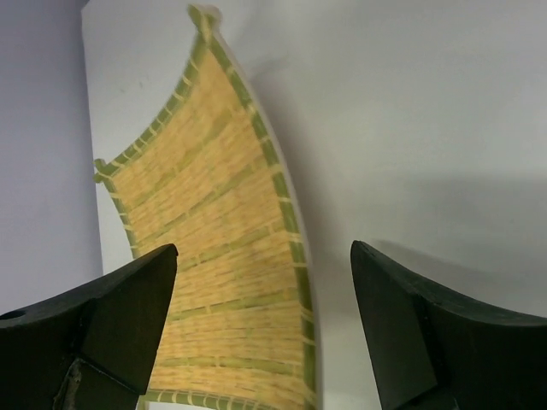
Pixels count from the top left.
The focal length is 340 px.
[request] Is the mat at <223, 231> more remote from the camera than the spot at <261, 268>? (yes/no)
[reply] yes
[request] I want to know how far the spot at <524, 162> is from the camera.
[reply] Close to 11.7 centimetres.
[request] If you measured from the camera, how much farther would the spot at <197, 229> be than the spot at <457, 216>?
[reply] The gap is 8.8 centimetres.
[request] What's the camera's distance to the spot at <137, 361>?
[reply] Roughly 10.5 centimetres from the viewpoint.
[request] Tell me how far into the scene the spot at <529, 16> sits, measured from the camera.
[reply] 11.3 centimetres, roughly.
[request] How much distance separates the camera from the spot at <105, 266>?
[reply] The camera is 47.4 centimetres from the spot at <105, 266>.
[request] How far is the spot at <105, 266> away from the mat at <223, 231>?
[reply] They're about 35.4 centimetres apart.
